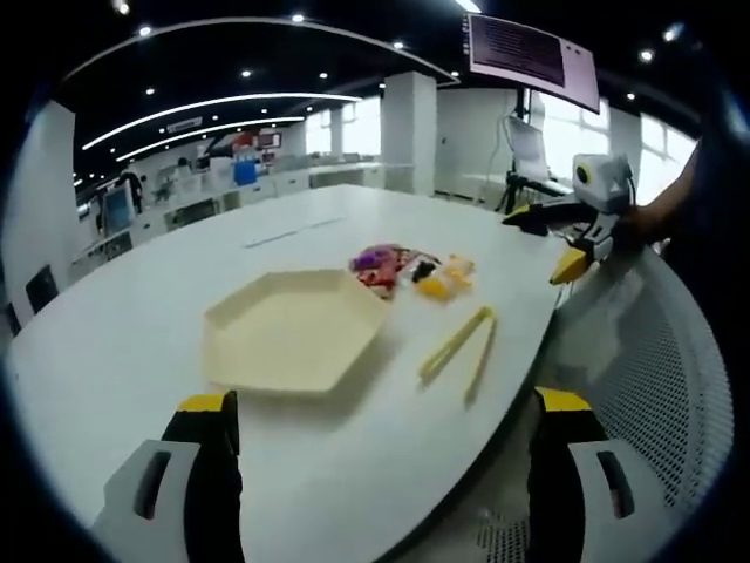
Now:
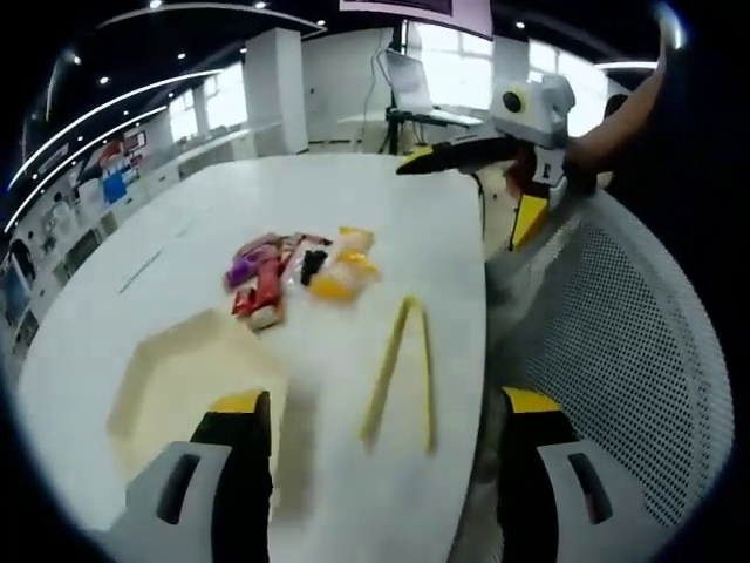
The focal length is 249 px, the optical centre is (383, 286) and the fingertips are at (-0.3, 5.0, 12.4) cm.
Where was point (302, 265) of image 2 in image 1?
[415, 269]
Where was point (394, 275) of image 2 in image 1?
[481, 293]
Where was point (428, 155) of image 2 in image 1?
[525, 212]
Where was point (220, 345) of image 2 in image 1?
[337, 296]
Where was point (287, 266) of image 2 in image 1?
[404, 267]
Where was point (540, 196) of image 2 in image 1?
[583, 249]
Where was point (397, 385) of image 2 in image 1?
[458, 358]
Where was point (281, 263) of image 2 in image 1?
[400, 264]
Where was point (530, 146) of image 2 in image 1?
[596, 211]
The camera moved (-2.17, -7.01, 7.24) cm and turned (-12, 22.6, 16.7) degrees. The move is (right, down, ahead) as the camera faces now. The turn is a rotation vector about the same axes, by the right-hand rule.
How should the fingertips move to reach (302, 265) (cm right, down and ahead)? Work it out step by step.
Same point in image 1: (415, 269)
Lens distortion: small
Corrected for the turn = (415, 269) rotated by (12, -22.6, -16.7) degrees = (300, 219)
Parallax in y = 219 - 265 = -46 px
Pixels from centre = 219 - 286 = -67 px
Depth = (focal length * move down - pixels from centre * move ahead) / parallax = (249 * (-7.01) - (-67) * 7.24) / (-46) = (-1745.49 - (-485.08)) / (-46) = -1260.41 / (-46) = 27.4 cm
Right of the camera ~ -9.2 cm
Down from the camera ~ -2.4 cm
Offset = (right, down, depth) - fingertips = (-9.2, -2.4, 27.4) - (-0.3, 5.0, 12.4) = (-8.9, -7.4, 15.0) cm
Between the fingers? no
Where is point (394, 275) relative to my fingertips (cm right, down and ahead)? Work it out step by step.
Same point in image 1: (481, 293)
Lens distortion: small
Corrected for the turn = (481, 293) rotated by (12, -22.6, -16.7) degrees = (371, 228)
Parallax in y = 228 - 275 = -47 px
Pixels from centre = 228 - 286 = -58 px
Depth = (focal length * move down - pixels from centre * move ahead) / parallax = (249 * (-7.01) - (-58) * 7.24) / (-47) = (-1745.49 - (-419.92)) / (-47) = -1325.57 / (-47) = 28.2 cm
Right of the camera = (x - centre x) * depth / focal length = (394 - 383) * 28.2 / 249 = 1.2 cm
Down from the camera = (y - centre y) * depth / focal length = (275 - 286) * 28.2 / 249 = -1.2 cm
Offset = (right, down, depth) - fingertips = (1.2, -1.2, 28.2) - (-0.3, 5.0, 12.4) = (1.5, -6.2, 15.8) cm
Between the fingers? no
